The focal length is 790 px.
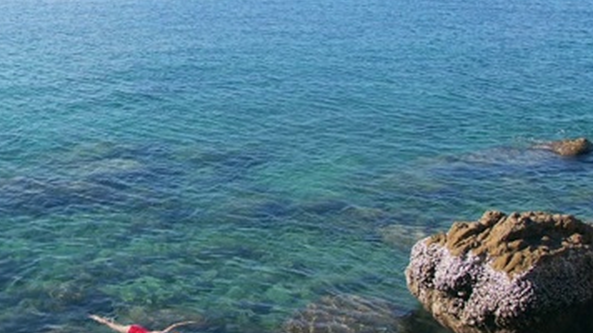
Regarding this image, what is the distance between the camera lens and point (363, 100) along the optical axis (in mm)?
65037

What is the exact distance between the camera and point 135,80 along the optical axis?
69.8m

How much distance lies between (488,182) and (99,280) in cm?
2428

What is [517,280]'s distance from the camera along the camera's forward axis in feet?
96.1

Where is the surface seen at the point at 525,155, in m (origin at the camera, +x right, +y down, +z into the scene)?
(14.64, -0.71, 52.44)

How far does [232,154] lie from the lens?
170ft

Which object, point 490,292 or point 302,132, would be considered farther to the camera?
point 302,132

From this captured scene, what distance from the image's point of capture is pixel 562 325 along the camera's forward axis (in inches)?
1186

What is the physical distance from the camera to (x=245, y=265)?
36828 millimetres

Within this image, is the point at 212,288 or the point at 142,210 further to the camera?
the point at 142,210

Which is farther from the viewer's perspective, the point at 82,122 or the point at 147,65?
the point at 147,65

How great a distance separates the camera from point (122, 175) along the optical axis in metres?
47.2

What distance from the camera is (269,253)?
1500 inches

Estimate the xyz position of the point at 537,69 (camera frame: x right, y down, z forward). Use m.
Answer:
(22.57, -9.22, 76.96)

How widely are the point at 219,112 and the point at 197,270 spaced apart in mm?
26450

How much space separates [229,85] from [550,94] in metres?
27.1

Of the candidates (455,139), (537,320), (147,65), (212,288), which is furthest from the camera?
(147,65)

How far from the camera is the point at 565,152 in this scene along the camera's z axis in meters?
52.5

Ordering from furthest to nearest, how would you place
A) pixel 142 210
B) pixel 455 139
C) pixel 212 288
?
pixel 455 139, pixel 142 210, pixel 212 288

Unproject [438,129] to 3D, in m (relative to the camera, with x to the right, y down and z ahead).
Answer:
(10.17, -2.71, 58.02)

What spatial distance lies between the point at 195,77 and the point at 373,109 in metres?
18.0

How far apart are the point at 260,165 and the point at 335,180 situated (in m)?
5.22

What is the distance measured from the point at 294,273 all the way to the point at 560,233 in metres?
11.5
